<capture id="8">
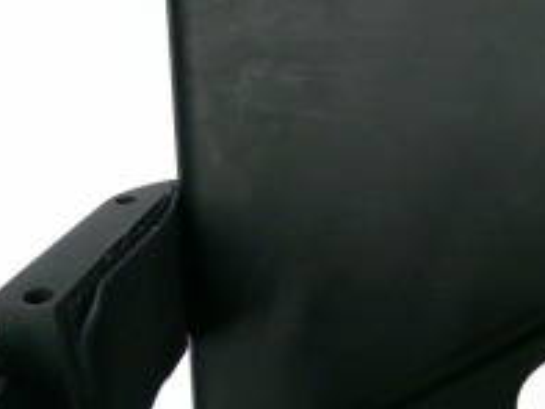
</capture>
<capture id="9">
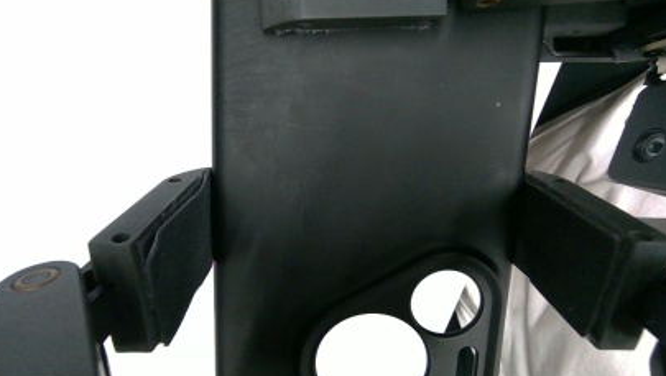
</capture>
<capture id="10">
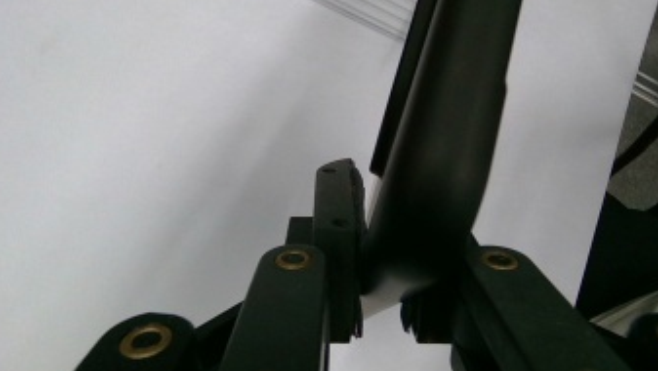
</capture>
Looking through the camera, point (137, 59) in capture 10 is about 0.274 meters away.
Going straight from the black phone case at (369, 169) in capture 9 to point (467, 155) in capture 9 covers 0.023 meters.
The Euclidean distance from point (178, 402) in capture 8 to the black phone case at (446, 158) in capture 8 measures 0.175 meters.
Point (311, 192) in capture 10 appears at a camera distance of 0.259 meters.
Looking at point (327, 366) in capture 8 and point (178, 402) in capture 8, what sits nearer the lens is point (327, 366) in capture 8.
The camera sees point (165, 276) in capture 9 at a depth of 0.070 meters.
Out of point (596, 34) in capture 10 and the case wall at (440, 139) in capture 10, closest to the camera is the case wall at (440, 139) in capture 10.
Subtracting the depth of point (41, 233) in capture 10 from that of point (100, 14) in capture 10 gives 0.049 meters.
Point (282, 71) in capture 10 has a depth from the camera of 0.285 meters.
